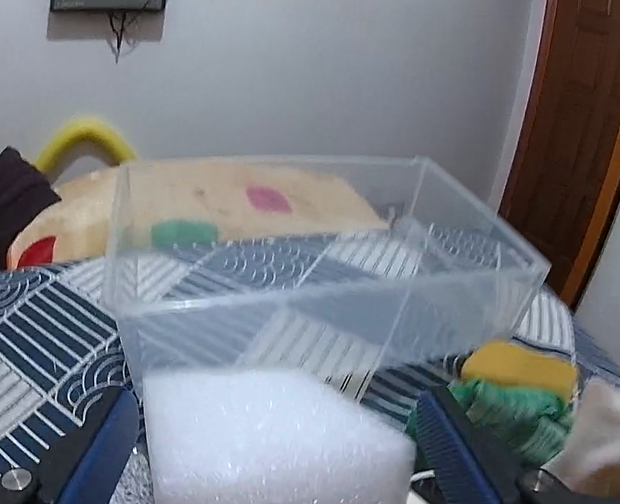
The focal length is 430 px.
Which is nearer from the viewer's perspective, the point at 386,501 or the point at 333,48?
the point at 386,501

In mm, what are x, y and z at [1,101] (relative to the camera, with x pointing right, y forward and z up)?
(-1056, 1161, 551)

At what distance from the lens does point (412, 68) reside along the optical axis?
1.793 metres

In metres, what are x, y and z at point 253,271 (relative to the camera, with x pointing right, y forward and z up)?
(-0.042, 0.319, -0.014)

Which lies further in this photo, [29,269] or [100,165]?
[100,165]

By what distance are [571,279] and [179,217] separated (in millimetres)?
1402

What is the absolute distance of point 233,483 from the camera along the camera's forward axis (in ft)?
0.326

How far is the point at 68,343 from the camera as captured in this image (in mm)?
229

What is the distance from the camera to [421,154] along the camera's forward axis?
80.27 inches

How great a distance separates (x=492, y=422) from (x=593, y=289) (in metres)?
1.385

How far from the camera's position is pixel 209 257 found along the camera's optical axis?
324mm

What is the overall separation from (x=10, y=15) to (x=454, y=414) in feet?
5.374

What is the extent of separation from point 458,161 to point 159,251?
210.6 cm

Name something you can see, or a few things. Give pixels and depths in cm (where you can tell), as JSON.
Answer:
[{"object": "blue patterned cloth", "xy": [10, 360], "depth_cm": 20.8}, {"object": "sponge", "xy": [517, 367], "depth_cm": 22.4}, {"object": "white foam block", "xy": [271, 458], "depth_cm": 11.0}, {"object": "clear plastic box", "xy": [320, 275]}]

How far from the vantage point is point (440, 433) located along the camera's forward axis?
0.301 feet

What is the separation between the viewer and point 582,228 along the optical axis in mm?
1810

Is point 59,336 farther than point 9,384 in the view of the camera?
Yes

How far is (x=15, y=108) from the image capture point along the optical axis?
3.939 feet
